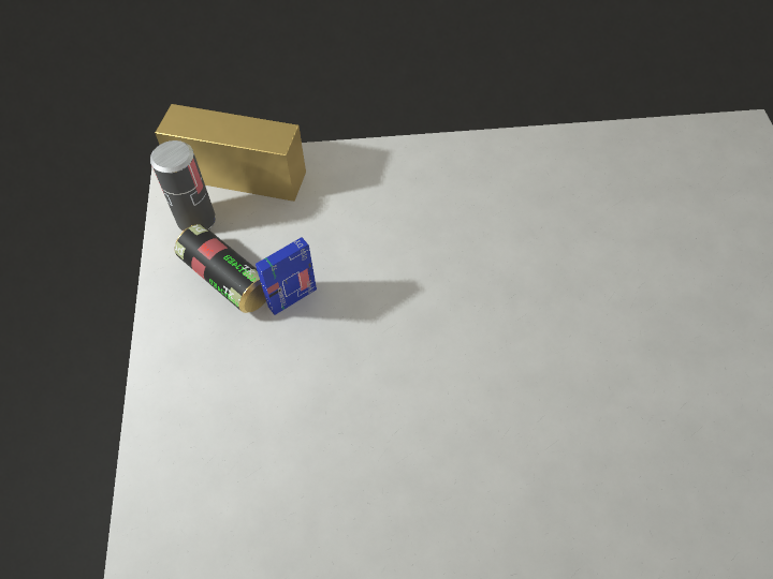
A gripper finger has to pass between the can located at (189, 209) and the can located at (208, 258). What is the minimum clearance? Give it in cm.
1.2
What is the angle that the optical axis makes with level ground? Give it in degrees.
58
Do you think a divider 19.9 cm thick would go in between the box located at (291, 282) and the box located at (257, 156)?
No.
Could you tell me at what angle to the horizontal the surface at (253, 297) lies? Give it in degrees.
89
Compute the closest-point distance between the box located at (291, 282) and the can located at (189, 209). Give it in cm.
15.2
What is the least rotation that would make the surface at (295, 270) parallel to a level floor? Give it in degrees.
90
